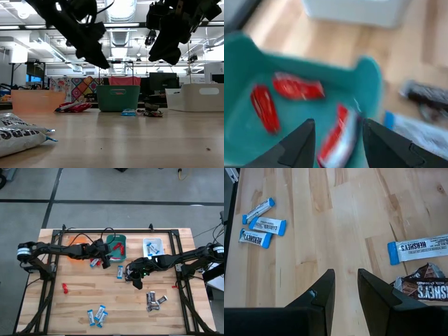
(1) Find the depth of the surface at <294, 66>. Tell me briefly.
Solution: 25.3 centimetres from the camera.
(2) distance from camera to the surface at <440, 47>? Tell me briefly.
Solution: Somewhere near 30.3 centimetres.
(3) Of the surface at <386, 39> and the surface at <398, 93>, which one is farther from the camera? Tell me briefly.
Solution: It would be the surface at <386, 39>.
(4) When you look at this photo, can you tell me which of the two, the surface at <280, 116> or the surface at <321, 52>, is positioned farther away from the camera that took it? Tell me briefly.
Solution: The surface at <321, 52> is further away.
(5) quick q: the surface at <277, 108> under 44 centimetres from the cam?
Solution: Yes.
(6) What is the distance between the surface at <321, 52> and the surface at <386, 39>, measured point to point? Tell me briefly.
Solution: That's roughly 10.7 centimetres.
